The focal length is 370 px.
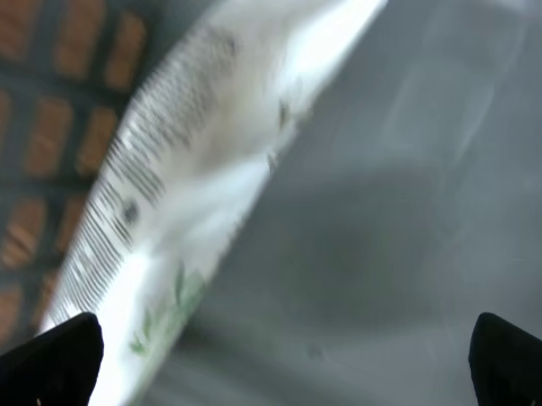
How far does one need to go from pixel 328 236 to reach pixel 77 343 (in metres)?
0.106

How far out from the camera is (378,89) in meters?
0.150

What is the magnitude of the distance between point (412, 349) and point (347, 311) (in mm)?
33

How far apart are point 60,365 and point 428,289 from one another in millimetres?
138

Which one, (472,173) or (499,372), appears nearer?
(499,372)

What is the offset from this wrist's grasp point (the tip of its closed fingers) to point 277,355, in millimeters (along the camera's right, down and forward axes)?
(2, 40, 81)

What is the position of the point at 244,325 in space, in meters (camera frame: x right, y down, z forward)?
(-0.013, 0.059, 0.177)

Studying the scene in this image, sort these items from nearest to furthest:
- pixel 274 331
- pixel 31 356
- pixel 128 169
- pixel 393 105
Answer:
pixel 31 356 → pixel 128 169 → pixel 393 105 → pixel 274 331

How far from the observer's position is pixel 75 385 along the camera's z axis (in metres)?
0.086

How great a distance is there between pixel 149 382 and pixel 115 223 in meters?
0.106

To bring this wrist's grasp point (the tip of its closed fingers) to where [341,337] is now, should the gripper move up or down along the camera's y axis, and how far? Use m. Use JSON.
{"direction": "down", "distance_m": 0.028}

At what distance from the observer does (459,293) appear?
0.155m

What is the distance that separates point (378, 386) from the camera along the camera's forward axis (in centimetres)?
16.7

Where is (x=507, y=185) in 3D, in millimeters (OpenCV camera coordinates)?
(96, -7, 145)

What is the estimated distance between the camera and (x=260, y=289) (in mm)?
174

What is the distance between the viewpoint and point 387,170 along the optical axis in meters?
0.154

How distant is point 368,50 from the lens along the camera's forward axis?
0.149 metres

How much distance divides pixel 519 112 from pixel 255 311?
14.1 centimetres

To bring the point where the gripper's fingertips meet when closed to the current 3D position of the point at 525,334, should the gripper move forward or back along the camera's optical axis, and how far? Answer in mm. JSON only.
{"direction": "back", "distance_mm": 18}

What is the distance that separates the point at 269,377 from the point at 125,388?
68mm

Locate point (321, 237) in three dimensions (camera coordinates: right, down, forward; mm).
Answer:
(23, 15, 164)

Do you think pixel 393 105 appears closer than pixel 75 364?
No

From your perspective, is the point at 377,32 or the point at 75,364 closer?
the point at 75,364

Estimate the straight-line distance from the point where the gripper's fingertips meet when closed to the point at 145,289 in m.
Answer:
0.060

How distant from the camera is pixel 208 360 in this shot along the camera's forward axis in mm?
183

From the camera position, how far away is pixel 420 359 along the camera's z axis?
0.162 metres

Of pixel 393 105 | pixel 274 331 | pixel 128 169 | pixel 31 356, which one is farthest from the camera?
pixel 274 331
